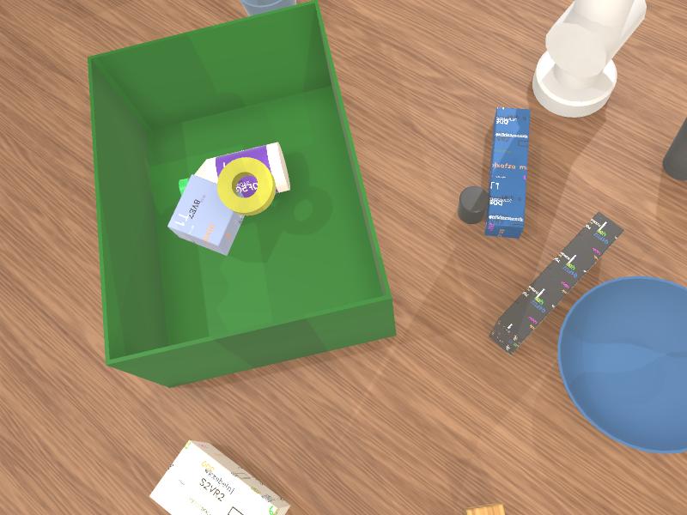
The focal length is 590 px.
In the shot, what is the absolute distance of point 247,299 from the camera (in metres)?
0.786

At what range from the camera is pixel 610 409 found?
2.241ft

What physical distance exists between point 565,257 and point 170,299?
50.8 centimetres

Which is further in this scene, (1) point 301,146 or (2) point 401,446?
(1) point 301,146

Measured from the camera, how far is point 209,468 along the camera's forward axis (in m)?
0.649

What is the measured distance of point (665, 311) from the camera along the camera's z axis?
0.694m

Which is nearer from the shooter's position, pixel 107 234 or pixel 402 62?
pixel 107 234

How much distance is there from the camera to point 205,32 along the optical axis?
2.433 feet

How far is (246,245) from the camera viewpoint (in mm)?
814

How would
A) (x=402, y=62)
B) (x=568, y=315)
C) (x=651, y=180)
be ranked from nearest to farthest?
(x=568, y=315)
(x=651, y=180)
(x=402, y=62)

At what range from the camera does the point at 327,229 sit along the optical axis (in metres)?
0.808

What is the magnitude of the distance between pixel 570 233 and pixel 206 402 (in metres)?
0.520

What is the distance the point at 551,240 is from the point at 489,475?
0.308 meters

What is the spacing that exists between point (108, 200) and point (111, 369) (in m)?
0.232

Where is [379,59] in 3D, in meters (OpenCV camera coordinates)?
(0.055, -0.303, 0.901)

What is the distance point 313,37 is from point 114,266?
1.296ft

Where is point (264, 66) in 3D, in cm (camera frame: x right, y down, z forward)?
(-11.0, -26.7, 82.1)

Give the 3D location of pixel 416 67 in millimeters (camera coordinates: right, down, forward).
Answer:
(110, -287, 888)

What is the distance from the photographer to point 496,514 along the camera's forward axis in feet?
2.070

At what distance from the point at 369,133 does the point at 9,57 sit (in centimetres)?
63.1

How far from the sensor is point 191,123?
0.894 m

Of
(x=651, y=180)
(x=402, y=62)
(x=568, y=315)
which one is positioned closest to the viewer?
(x=568, y=315)

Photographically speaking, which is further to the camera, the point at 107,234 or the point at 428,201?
the point at 428,201
